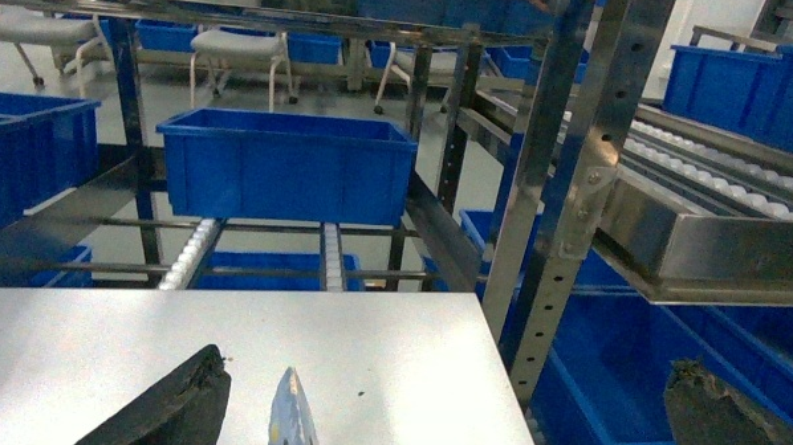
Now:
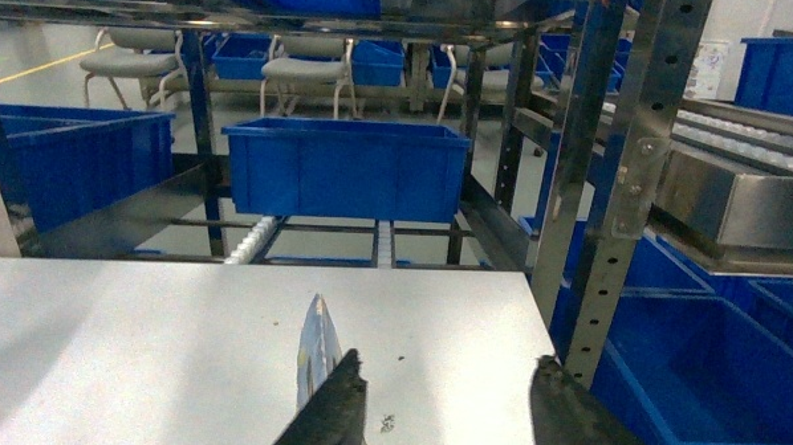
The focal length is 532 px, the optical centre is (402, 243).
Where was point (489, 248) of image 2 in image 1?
[435, 250]
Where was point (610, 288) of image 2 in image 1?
[555, 303]
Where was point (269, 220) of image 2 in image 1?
[210, 223]
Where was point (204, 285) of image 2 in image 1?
[148, 317]
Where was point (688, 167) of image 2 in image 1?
[633, 199]
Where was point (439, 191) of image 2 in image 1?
[386, 195]
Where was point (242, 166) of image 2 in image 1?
[179, 167]
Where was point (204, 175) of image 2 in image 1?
[135, 169]
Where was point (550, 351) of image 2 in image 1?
[504, 380]
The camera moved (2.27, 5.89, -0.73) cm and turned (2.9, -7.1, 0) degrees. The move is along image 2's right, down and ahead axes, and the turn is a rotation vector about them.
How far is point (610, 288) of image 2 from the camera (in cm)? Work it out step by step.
In image 1: (555, 303)
Lens distortion: small
Corrected for the turn = (555, 303) rotated by (-2.9, 7.1, 0) degrees = (631, 334)
Parallax in y = 334 - 288 = 46 px
Pixels from centre = 334 - 243 = 91 px
Depth = (focal length * move down - pixels from centre * move ahead) / parallax = (532 * 5.89 - 91 * (-0.73)) / 46 = (3133.48 - (-66.43)) / 46 = 3199.91 / 46 = 69.6 cm
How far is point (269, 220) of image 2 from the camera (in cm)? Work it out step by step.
In image 1: (210, 223)
Lens distortion: small
Corrected for the turn = (210, 223) rotated by (-2.9, 7.1, 0) degrees = (282, 250)
Parallax in y = 250 - 220 = 30 px
Pixels from centre = 250 - 243 = 7 px
Depth = (focal length * move down - pixels from centre * move ahead) / parallax = (532 * 5.89 - 7 * (-0.73)) / 30 = (3133.48 - (-5.11)) / 30 = 3138.59 / 30 = 104.6 cm
